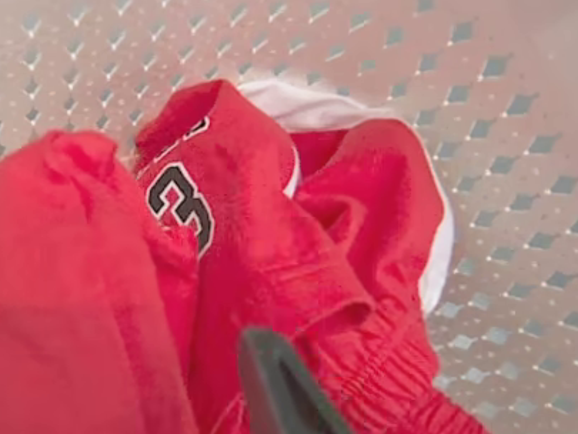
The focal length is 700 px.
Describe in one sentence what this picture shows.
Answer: Red clothing with white trim and a dark number 3 lies in a pale container with diamond-shaped holes, with a dark gripper tip in the foreground.
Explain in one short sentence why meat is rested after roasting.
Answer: Resting helps the meat hold on to its juices when it is cut.
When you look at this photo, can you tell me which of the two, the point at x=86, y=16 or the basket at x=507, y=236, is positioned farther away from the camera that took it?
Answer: basket at x=507, y=236
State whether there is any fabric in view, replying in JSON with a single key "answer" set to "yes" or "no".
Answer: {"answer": "yes"}
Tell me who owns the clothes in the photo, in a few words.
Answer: Can't tell from the photo.
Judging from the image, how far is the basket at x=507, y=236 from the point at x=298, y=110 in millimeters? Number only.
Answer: 74
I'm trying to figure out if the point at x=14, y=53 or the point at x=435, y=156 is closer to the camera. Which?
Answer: point at x=14, y=53
